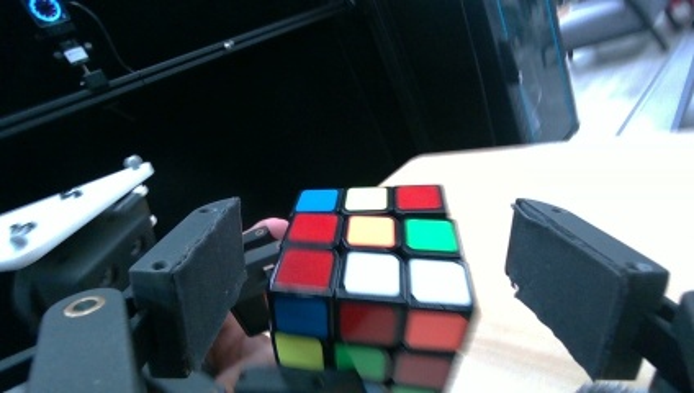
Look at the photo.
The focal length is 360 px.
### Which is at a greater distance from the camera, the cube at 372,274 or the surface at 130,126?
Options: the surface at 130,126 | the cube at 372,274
the surface at 130,126

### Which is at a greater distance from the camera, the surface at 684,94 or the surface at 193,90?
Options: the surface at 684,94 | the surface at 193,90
the surface at 684,94

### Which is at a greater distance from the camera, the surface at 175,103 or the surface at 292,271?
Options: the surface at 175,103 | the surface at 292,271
the surface at 175,103

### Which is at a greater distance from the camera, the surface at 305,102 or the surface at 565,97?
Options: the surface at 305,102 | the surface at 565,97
the surface at 565,97

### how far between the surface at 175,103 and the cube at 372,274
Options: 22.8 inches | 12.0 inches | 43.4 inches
43.4 inches

